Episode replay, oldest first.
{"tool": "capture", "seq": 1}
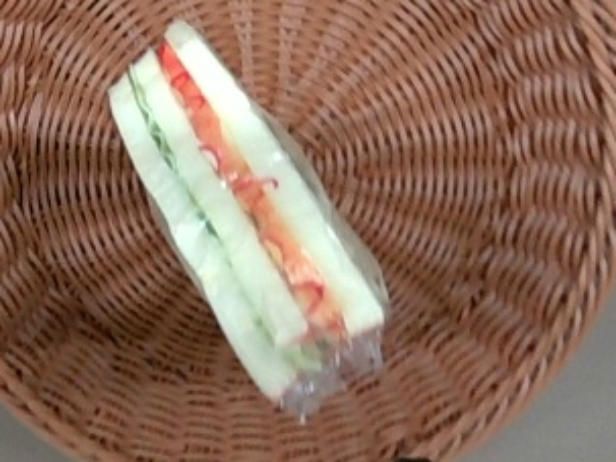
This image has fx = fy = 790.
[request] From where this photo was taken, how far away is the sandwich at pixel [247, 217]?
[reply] 26.9cm
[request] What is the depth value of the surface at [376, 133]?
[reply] 35.0cm
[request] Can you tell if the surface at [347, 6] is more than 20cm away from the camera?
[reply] Yes
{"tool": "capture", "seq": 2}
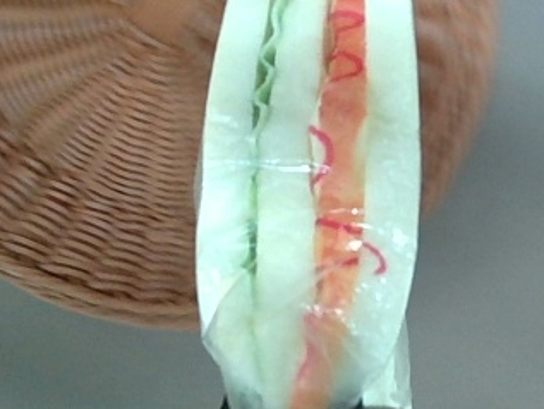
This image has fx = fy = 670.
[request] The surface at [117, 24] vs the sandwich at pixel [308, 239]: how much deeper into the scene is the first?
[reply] 18.4cm
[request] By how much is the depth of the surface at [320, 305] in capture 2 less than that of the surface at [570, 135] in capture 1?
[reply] 19.3cm
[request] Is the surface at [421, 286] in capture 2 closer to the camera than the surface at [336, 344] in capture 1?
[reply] No
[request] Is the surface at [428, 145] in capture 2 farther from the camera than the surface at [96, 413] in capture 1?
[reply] No
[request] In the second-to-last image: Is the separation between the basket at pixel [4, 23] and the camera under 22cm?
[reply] No
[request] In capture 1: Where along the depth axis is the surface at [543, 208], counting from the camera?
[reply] 35.0cm
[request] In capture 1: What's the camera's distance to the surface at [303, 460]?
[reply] 35.7cm
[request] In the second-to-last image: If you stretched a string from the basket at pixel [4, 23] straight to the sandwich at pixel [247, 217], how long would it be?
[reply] 13.3cm
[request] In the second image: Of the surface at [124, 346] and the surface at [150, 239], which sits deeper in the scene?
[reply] The surface at [124, 346]
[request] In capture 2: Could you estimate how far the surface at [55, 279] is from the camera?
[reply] 33.9cm
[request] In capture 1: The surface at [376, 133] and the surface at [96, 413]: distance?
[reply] 17.5cm
